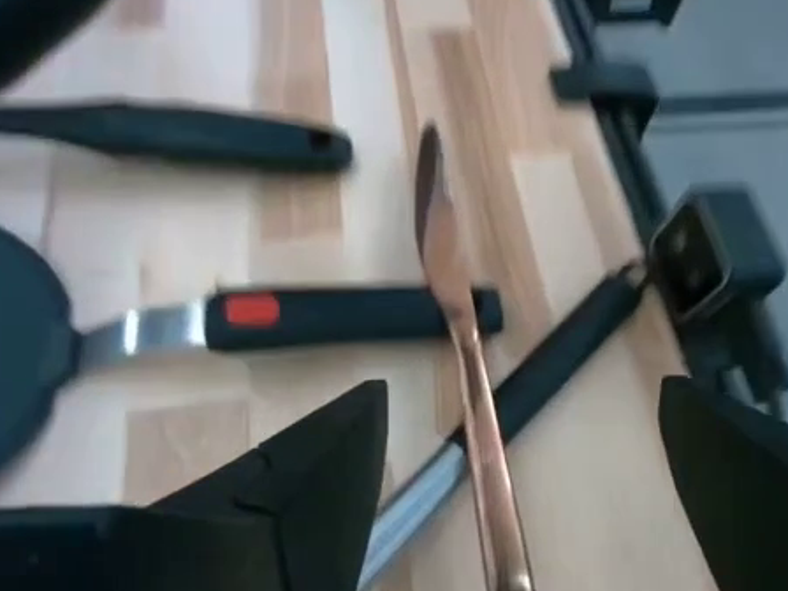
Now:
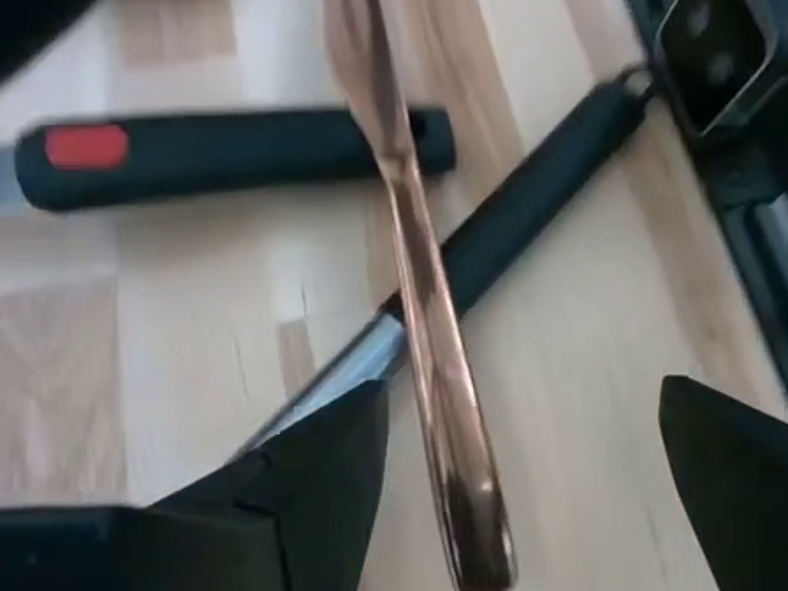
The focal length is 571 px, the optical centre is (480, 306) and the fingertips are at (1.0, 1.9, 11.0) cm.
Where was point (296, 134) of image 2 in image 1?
[392, 309]
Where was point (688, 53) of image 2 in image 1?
[673, 261]
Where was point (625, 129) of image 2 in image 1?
[626, 309]
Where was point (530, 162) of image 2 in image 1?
[558, 330]
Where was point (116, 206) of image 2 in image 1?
[263, 353]
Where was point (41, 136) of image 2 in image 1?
[221, 301]
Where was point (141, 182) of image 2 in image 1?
[283, 335]
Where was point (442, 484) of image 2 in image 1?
[492, 589]
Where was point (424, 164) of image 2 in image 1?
[480, 326]
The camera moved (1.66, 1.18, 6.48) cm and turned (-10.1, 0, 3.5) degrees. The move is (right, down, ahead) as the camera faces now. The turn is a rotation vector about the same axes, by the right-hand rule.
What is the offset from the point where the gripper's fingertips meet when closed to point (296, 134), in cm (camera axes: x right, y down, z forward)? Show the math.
Same point in image 1: (392, 309)
Lens distortion: small
With the camera's turn undone = (392, 309) rotated by (10.1, 0, -3.5) degrees = (388, 213)
Parallax in x = 388 - 296 = 92 px
Pixels from centre = 388 - 480 = -92 px
Depth = (focal length * move right - pixels from centre * move ahead) / parallax = (571 * 1.66 - (-92) * 6.48) / 92 = (947.86 - (-596.16)) / 92 = 1544.02 / 92 = 16.8 cm
Right of the camera = (x - centre x) * depth / focal length = (296 - 480) * 16.8 / 571 = -5.4 cm
Down from the camera = (y - centre y) * depth / focal length = (134 - 306) * 16.8 / 571 = -5.1 cm
Offset = (right, down, depth) - fingertips = (-5.4, -5.1, 16.8) - (1.0, 1.9, 11.0) = (-6.4, -7.0, 5.8) cm
Between the fingers? no
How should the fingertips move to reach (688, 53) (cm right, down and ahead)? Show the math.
Same point in image 1: (673, 261)
Lens distortion: small
With the camera's turn undone = (673, 261) rotated by (10.1, 0, -3.5) degrees = (673, 145)
Parallax in y = 145 - 53 = 92 px
Pixels from centre = 145 - 306 = -161 px
Depth = (focal length * move down - pixels from centre * move ahead) / parallax = (571 * 1.18 - (-161) * 6.48) / 92 = (673.78 - (-1043.28)) / 92 = 1717.06 / 92 = 18.7 cm
Right of the camera = (x - centre x) * depth / focal length = (688 - 480) * 18.7 / 571 = 6.8 cm
Down from the camera = (y - centre y) * depth / focal length = (53 - 306) * 18.7 / 571 = -8.3 cm
Offset = (right, down, depth) - fingertips = (6.8, -8.3, 18.7) - (1.0, 1.9, 11.0) = (5.8, -10.2, 7.7) cm
Between the fingers? no
